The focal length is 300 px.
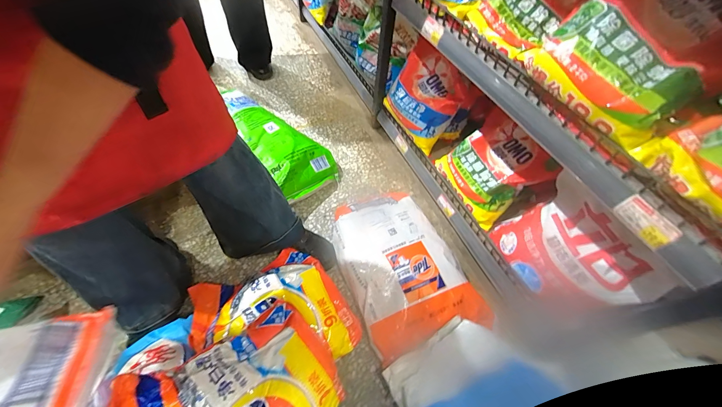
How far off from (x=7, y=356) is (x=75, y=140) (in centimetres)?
37.2

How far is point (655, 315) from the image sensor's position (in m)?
0.52

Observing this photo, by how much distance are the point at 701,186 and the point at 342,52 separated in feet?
4.07

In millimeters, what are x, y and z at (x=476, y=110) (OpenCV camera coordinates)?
(391, -314, 1021)

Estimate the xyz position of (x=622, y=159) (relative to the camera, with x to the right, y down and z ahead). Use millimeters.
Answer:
(402, -68, 466)

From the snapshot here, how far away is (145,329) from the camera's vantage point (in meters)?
0.70

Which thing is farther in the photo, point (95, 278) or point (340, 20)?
point (340, 20)

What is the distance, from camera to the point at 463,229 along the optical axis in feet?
2.91

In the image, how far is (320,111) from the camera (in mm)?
1280

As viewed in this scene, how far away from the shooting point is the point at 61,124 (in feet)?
0.89

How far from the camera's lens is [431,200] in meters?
1.03

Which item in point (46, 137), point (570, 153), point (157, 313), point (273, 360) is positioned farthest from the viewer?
point (157, 313)

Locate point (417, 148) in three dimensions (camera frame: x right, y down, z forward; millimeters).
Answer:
(190, -183, 1015)

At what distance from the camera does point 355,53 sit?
1249 mm

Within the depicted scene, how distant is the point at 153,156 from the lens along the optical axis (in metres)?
0.48

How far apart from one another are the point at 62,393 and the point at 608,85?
884 mm

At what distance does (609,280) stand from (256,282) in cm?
76.3

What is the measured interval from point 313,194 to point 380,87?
442mm

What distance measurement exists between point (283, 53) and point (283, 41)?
0.10 meters

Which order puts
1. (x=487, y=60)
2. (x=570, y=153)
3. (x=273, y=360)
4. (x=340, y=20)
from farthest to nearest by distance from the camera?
(x=340, y=20), (x=487, y=60), (x=273, y=360), (x=570, y=153)

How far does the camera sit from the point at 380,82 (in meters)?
1.05

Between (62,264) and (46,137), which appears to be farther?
(62,264)

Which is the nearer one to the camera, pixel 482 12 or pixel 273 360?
pixel 273 360
